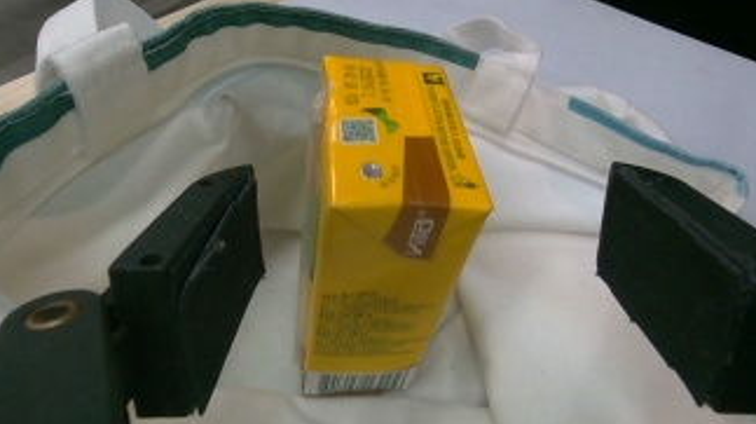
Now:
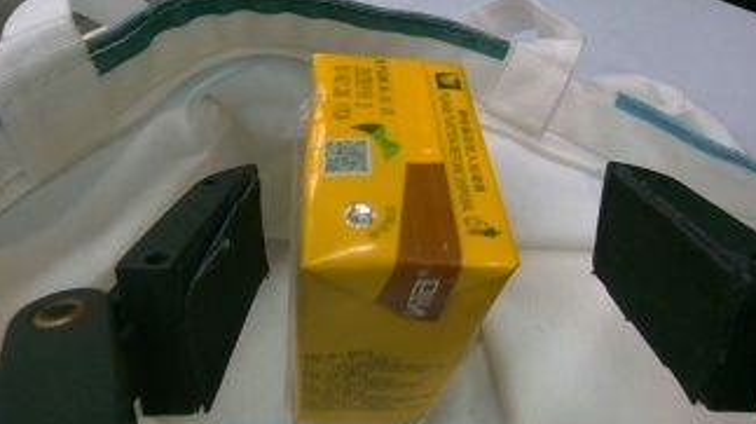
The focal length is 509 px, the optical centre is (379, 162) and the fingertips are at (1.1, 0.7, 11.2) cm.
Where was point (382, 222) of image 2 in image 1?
[389, 177]
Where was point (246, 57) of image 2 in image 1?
[256, 64]
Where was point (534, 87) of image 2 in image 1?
[501, 93]
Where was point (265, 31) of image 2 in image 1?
[275, 42]
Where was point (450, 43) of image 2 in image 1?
[429, 54]
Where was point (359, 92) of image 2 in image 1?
[364, 85]
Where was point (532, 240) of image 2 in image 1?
[501, 222]
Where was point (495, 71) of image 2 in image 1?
[467, 79]
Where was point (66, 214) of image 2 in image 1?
[111, 191]
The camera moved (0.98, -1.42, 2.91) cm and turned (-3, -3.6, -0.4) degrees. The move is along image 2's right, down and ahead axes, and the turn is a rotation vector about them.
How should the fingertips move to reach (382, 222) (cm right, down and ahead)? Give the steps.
Same point in image 1: (389, 177)
Lens distortion: small
Without the rotation = (389, 177) rotated by (3, 3.6, 0.4) degrees = (421, 151)
Disparity in y = 151 - 222 = -71 px
Pixels from centre = 151 - 162 = -11 px
Depth = (focal length * move down - pixels from centre * move ahead) / disparity = (509 * (-1.42) - (-11) * 2.91) / (-71) = (-722.78 - (-32.01)) / (-71) = -690.77 / (-71) = 9.7 cm
Right of the camera = (x - centre x) * depth / focal length = (382 - 379) * 9.7 / 509 = 0.1 cm
Down from the camera = (y - centre y) * depth / focal length = (222 - 162) * 9.7 / 509 = 1.1 cm
From the fingertips = (right, down, depth) - fingertips = (0.1, 1.1, 9.7) - (1.1, 0.7, 11.2) = (-1.0, 0.4, -1.5) cm
Between the fingers? yes
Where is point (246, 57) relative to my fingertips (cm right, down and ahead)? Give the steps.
Same point in image 1: (256, 64)
Lens distortion: small
Without the rotation = (256, 64) rotated by (3, 3.6, 0.4) degrees = (289, 37)
Disparity in x = 289 - 246 = 43 px
Pixels from centre = 289 - 379 = -90 px
Depth = (focal length * move right - pixels from centre * move ahead) / disparity = (509 * 0.98 - (-90) * 2.91) / 43 = (498.82 - (-261.9)) / 43 = 760.72 / 43 = 17.7 cm
Right of the camera = (x - centre x) * depth / focal length = (246 - 379) * 17.7 / 509 = -4.6 cm
Down from the camera = (y - centre y) * depth / focal length = (57 - 162) * 17.7 / 509 = -3.7 cm
From the fingertips = (right, down, depth) - fingertips = (-4.6, -3.7, 17.7) - (1.1, 0.7, 11.2) = (-5.7, -4.4, 6.5) cm
Between the fingers? no
